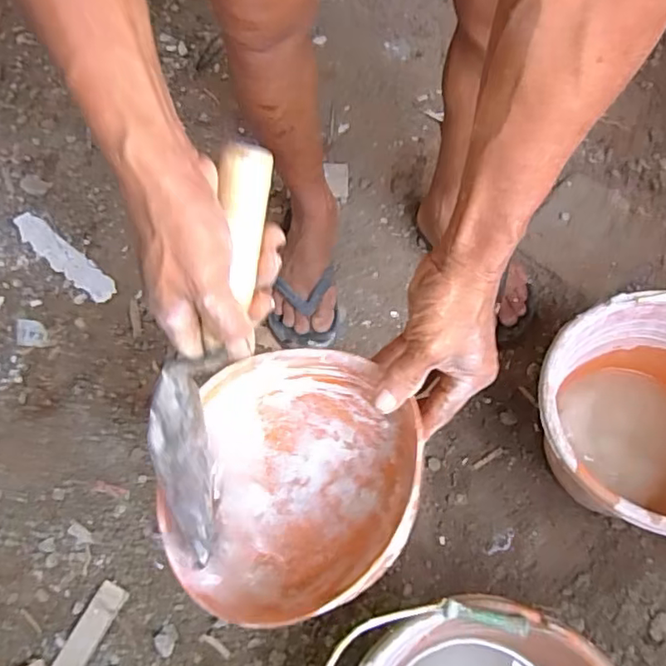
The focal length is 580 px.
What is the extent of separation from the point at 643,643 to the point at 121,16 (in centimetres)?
82.7

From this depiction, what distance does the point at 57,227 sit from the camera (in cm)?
98.8

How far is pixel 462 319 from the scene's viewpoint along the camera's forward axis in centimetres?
40.0

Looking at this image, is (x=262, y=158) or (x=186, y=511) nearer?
(x=262, y=158)

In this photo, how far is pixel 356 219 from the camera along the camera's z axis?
0.986 meters

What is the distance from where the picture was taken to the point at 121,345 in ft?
2.943

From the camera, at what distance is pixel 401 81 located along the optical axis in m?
1.117

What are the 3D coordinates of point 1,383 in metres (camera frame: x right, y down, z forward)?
(-0.498, 0.075, 0.873)

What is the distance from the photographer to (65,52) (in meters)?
0.300

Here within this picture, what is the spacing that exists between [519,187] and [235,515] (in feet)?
1.063

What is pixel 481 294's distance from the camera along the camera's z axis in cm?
40.0

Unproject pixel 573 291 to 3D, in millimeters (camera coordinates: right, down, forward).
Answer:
(367, -64, 888)

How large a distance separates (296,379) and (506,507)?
42.9 cm

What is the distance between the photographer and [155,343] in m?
0.899

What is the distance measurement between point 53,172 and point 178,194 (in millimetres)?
852

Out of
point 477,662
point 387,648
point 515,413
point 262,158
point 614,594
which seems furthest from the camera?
point 515,413

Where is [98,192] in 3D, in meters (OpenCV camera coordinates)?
(-0.417, -0.250, 1.032)

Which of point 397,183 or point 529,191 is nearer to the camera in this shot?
point 529,191

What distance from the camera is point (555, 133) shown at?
1.114 feet

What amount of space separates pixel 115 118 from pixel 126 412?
2.041 feet

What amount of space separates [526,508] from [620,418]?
0.175 metres

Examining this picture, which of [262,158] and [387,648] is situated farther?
[387,648]

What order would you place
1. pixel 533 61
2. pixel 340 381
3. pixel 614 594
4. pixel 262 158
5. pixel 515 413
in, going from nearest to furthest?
pixel 533 61 < pixel 262 158 < pixel 340 381 < pixel 614 594 < pixel 515 413
